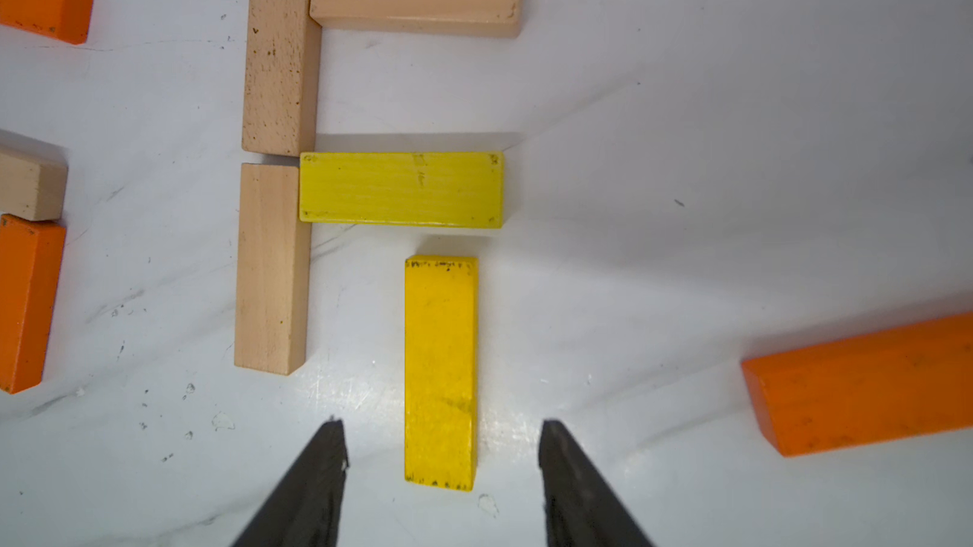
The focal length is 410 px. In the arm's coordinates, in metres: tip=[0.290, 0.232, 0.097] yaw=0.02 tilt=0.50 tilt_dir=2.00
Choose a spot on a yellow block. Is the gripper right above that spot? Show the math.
Yellow block: at (440, 366)
Spot straight below the gripper: (478, 348)
Gap right in the picture ≈ -0.015 m
Gap up in the picture ≈ -0.008 m
Picture right, in the arm's axes = (cos(yaw), sin(yaw)) = (cos(0.02), sin(0.02)) = (1.000, 0.020)
Picture up, in the arm's axes = (-sin(yaw), cos(yaw)) = (-0.020, 1.000)
Move = gap right × picture right + gap up × picture up = -0.015 × (1.000, 0.020) + (-0.008) × (-0.020, 1.000) = (-0.015, -0.008) m
Target = tip + move = (0.290, 0.232) + (-0.015, -0.008) = (0.275, 0.224) m
Length of the move = √((-0.015)² + (-0.008)²) = 0.017 m
Lined up (within 0.02 m)? 0.017 < 0.02, so yes
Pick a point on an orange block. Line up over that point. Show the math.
Orange block: at (889, 378)
Spot straight below the gripper: (478, 348)
Gap right in the picture ≈ 0.138 m
Gap up in the picture ≈ 0.000 m
Picture right, in the arm's axes = (cos(yaw), sin(yaw)) = (cos(0.02), sin(0.02)) = (1.000, 0.020)
Picture up, in the arm's axes = (-sin(yaw), cos(yaw)) = (-0.020, 1.000)
Move = gap right × picture right + gap up × picture up = 0.138 × (1.000, 0.020) + 0.000 × (-0.020, 1.000) = (0.138, 0.003) m
Target = tip + move = (0.290, 0.232) + (0.138, 0.003) = (0.428, 0.235) m
Length of the move = √(0.138² + 0.003²) = 0.138 m
Already lined up (within 0.02 m)? 0.138 ≥ 0.02, so no
